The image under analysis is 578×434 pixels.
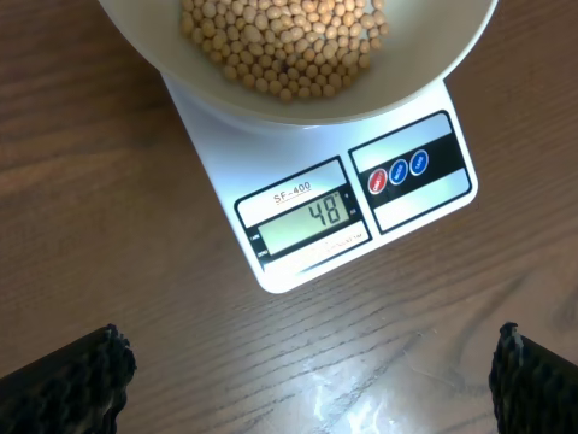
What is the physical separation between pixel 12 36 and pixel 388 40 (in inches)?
8.44

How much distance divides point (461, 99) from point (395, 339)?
0.167 meters

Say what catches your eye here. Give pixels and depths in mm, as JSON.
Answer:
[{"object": "bowl", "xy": [426, 83], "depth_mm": 149}, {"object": "scale", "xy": [324, 241], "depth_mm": 234}]

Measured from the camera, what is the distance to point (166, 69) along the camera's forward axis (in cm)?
14.0

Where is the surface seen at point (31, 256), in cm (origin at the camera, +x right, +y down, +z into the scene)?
(-15.0, 2.3, 23.7)

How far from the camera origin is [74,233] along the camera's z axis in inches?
9.40

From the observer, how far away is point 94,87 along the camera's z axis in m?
0.238

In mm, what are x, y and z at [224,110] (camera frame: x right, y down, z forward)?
(-23, -39, 146)

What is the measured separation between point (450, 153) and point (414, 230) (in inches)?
2.15

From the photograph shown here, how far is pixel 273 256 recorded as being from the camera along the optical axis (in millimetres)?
231

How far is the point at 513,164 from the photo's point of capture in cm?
26.0

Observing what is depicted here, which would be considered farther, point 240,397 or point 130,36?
point 240,397

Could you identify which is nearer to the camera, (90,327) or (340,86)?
(340,86)

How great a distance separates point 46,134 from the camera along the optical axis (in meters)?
0.237

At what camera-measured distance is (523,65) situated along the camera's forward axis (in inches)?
10.23

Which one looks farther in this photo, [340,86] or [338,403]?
[338,403]

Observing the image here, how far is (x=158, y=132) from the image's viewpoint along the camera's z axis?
0.242m

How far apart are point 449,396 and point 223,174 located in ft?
0.690
